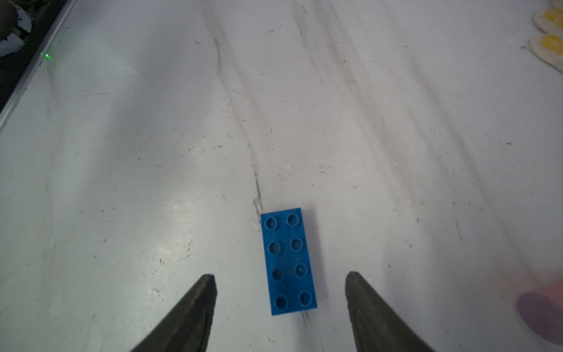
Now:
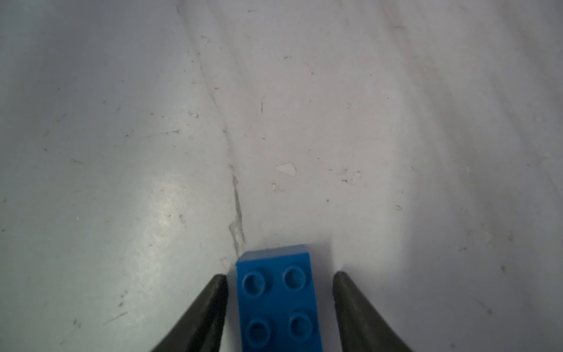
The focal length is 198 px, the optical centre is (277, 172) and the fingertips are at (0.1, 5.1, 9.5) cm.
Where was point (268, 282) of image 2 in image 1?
[279, 222]
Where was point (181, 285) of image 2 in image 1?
[225, 236]
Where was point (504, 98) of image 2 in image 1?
[416, 121]
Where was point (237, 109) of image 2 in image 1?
[256, 132]
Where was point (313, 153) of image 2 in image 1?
[303, 157]
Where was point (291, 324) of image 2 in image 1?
[291, 242]
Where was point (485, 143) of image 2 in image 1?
[405, 148]
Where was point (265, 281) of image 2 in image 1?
[277, 221]
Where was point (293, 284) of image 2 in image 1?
[292, 222]
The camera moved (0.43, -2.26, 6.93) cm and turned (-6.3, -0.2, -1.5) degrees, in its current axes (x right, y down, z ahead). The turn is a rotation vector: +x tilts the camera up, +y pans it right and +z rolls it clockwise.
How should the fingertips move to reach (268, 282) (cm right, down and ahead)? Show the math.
In image 1: (279, 222)
Lens distortion: small
Corrected for the turn = (279, 222) rotated by (6.3, 0.2, 1.5) degrees = (279, 199)
Disparity in y = 199 - 282 = -83 px
Pixels from centre = 199 - 172 = 27 px
Depth = (focal length × move down - pixels from centre × move ahead) / disparity = (198 × (-2.26) - 27 × 6.93) / (-83) = (-447.48 - 187.11) / (-83) = -634.59 / (-83) = 7.6 cm
Right of the camera ≈ -0.4 cm
Down from the camera ≈ 4.0 cm
Offset = (right, down, depth) - fingertips = (-0.4, 4.0, 7.6) - (0.1, 5.1, 9.5) = (-0.5, -1.1, -1.9) cm
Would the fingertips close on that exact spot? no
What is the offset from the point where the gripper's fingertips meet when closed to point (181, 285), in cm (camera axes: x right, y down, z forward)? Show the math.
In image 1: (225, 236)
Lens distortion: small
Corrected for the turn = (225, 236) rotated by (6.3, 0.2, 1.5) degrees = (226, 211)
Disparity in y = 211 - 285 = -74 px
Pixels from centre = 211 - 172 = 39 px
Depth = (focal length × move down - pixels from centre × move ahead) / disparity = (198 × (-2.26) - 39 × 6.93) / (-74) = (-447.48 - 270.27) / (-74) = -717.75 / (-74) = 9.7 cm
Right of the camera ≈ -4.7 cm
Down from the camera ≈ 5.2 cm
Offset = (right, down, depth) - fingertips = (-4.7, 5.2, 9.7) - (0.1, 5.1, 9.5) = (-4.8, 0.1, 0.2) cm
Would the fingertips close on that exact spot? maybe
